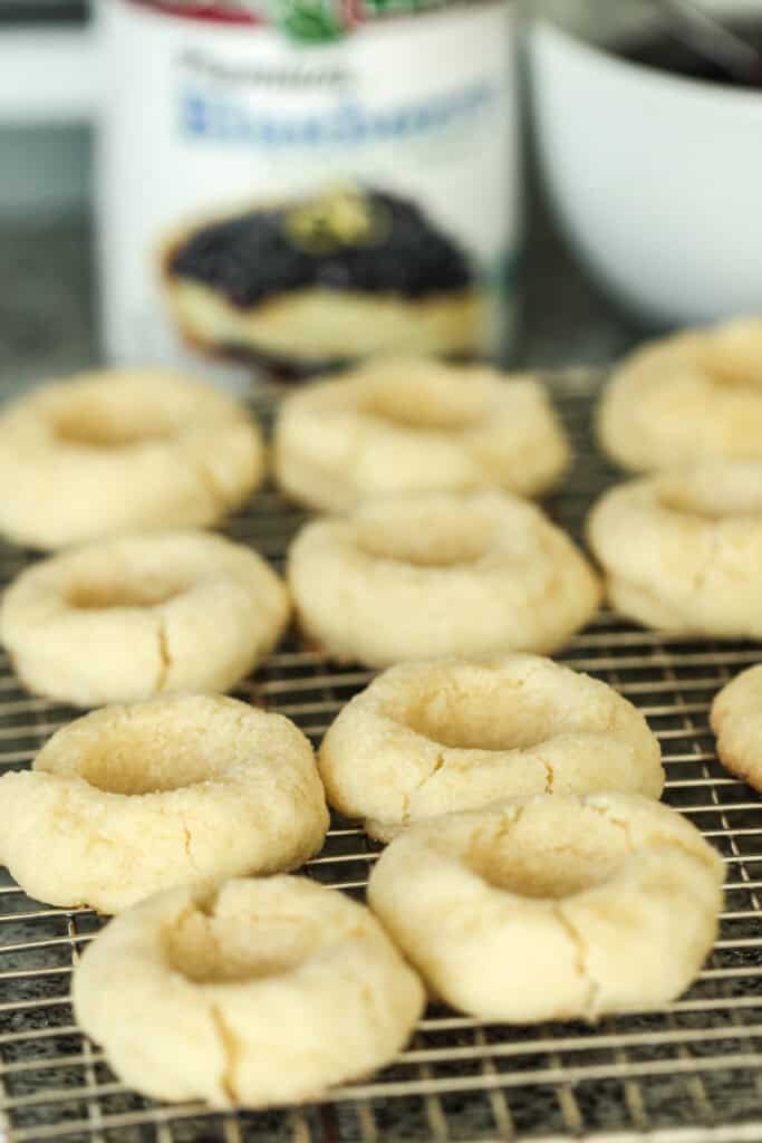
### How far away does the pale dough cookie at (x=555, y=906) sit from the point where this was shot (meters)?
0.410 m.

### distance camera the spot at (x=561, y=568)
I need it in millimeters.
520 mm.

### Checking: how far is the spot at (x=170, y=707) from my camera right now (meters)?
0.470 m.

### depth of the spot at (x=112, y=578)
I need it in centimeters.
52.6 cm.

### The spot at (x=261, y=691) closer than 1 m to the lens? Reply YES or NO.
YES.

